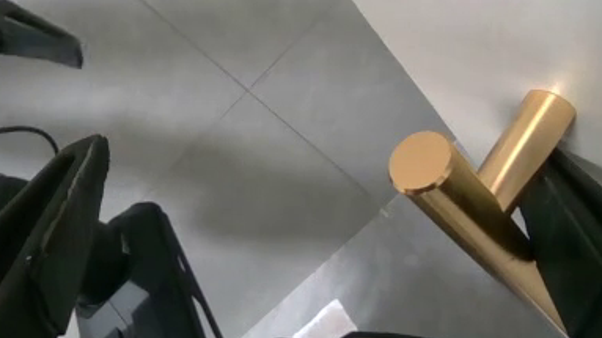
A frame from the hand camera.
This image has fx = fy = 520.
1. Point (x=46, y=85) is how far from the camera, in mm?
557
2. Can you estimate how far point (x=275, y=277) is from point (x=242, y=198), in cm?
20.8
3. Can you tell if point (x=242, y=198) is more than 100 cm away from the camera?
nope
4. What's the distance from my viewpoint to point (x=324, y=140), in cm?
77.6
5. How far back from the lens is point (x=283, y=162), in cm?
76.4
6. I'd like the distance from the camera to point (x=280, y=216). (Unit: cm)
82.7
